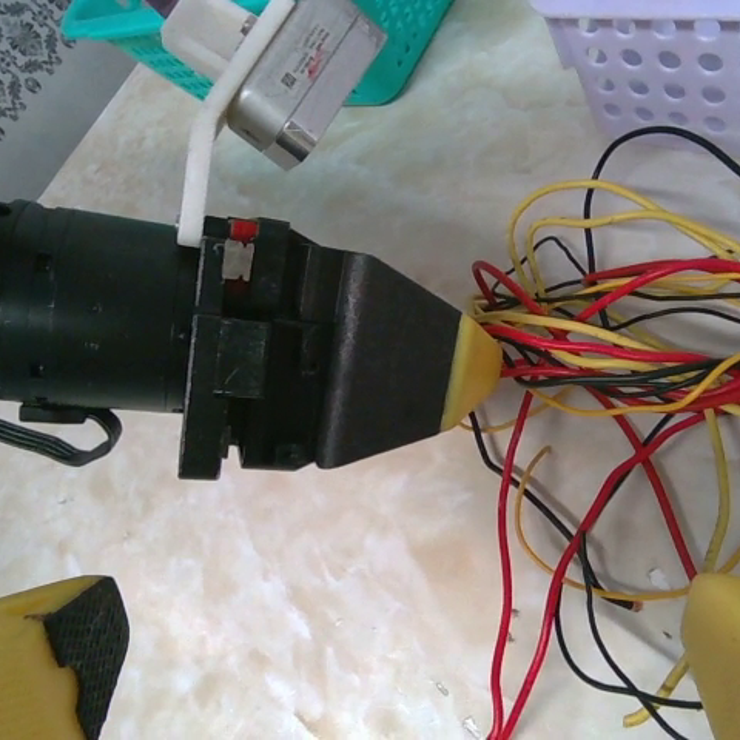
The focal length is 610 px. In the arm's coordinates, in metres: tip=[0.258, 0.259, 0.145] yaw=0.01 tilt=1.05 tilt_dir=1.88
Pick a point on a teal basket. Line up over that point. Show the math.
Teal basket: at (128, 23)
Going straight down, the gripper lands at: (595, 667)
Error right in the image ≈ -0.188 m
Error up in the image ≈ 0.342 m
Image right, in the arm's axes = (cos(yaw), sin(yaw)) = (cos(0.01), sin(0.01)) = (1.000, 0.010)
Image up, in the arm's axes = (-sin(yaw), cos(yaw)) = (-0.010, 1.000)
Move = error right × image right + error up × image up = -0.188 × (1.000, 0.010) + 0.342 × (-0.010, 1.000) = (-0.191, 0.340) m
Goal = tip + move = (0.258, 0.259) + (-0.191, 0.340) = (0.067, 0.599) m
Length of the move = √((-0.191)² + 0.340²) = 0.390 m
Lined up before the move (within 0.02 m)? 0.390 ≥ 0.02, so no
